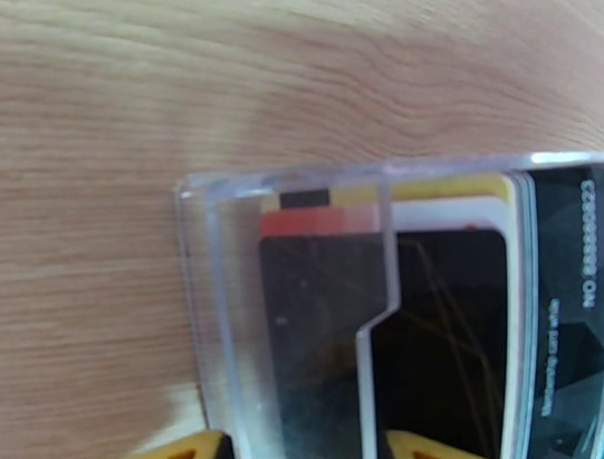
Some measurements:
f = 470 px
[INFO] the credit cards at x=453, y=317 depth (inches): 3.3
[INFO] viewer distance to the surface at x=15, y=236 (inches): 3.2
[INFO] d(the surface at x=373, y=296, the credit cards at x=453, y=317) (inches): 0.7
[INFO] the surface at x=448, y=407 distance from viewpoint (inches): 3.3
[INFO] the surface at x=117, y=305 distance from viewpoint (inches): 3.7
